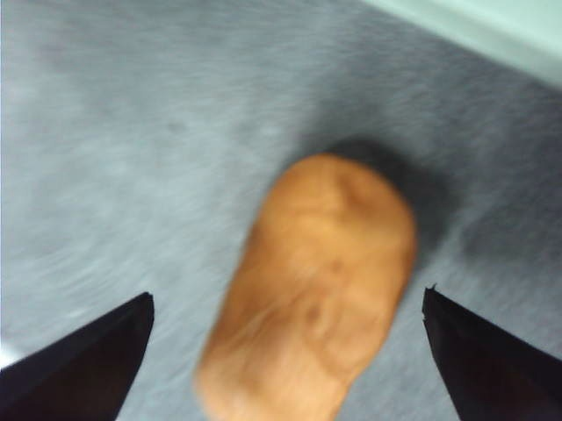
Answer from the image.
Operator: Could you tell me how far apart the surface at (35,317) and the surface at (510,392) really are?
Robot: Around 20.4 cm.
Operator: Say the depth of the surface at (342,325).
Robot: Around 10.9 cm.
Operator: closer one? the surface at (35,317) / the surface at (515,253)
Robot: The surface at (515,253).
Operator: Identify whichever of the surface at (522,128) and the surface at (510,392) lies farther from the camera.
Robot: The surface at (522,128).
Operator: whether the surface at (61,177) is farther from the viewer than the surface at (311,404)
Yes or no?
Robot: Yes.
